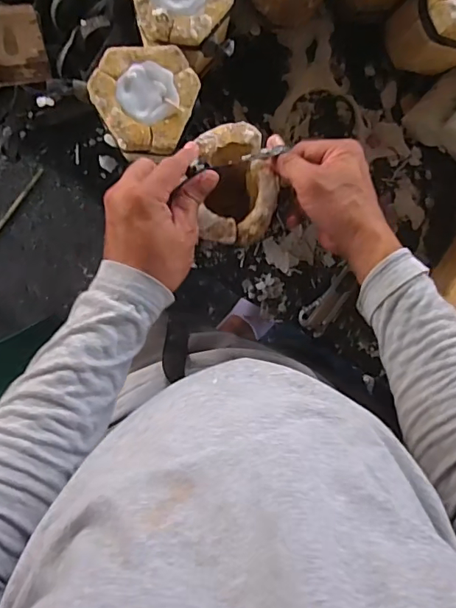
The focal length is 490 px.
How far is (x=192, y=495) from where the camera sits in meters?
0.266

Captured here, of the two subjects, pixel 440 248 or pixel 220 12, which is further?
pixel 440 248

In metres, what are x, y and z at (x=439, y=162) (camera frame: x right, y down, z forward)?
(0.265, -0.178, 0.591)

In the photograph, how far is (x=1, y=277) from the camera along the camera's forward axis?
127.5 cm

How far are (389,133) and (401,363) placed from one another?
0.325 meters

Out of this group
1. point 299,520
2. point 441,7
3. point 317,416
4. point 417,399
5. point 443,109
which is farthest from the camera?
point 443,109

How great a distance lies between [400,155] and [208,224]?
0.301 m

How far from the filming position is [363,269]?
41.8cm

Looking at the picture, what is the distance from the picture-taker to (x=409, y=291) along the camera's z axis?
0.391 meters

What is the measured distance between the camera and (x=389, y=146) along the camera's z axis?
1.933ft

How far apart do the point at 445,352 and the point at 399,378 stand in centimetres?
4.3

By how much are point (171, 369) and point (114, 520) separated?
218 millimetres

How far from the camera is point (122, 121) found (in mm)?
421

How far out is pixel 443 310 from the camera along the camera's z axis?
0.386 m

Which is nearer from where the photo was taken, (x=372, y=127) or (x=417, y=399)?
(x=417, y=399)

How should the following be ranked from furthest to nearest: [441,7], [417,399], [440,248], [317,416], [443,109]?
1. [440,248]
2. [443,109]
3. [441,7]
4. [417,399]
5. [317,416]

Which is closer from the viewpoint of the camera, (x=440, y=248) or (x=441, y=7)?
(x=441, y=7)

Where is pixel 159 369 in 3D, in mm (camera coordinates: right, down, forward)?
(-65, 61, 485)

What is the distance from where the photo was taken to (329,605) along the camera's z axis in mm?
203

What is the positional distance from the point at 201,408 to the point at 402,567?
0.484 feet

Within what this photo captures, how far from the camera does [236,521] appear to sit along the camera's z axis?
9.77 inches

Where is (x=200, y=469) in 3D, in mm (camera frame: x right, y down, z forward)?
(-14, 88, 274)

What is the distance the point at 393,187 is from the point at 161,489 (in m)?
0.474
